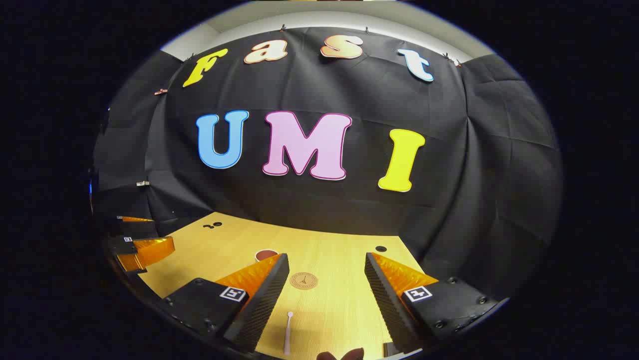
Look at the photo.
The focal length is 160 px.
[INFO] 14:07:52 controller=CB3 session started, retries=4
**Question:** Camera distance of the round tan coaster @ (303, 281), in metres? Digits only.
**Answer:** 0.413

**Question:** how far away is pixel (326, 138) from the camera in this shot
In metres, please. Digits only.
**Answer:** 0.625

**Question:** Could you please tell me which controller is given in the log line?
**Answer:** CB3

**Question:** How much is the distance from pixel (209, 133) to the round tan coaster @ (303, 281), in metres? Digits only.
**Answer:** 0.829

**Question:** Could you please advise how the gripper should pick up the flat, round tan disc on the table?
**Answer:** Please grasp it gently by opposite edges, keeping the fingertips low to the tabletop.

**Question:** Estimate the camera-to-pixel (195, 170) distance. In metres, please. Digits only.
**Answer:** 0.702

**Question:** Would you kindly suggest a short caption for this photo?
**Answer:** Colourful letters spelling "Fast UMI" hang on a black cloth behind a wooden table.

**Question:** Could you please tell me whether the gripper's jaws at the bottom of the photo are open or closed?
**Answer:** They are open.

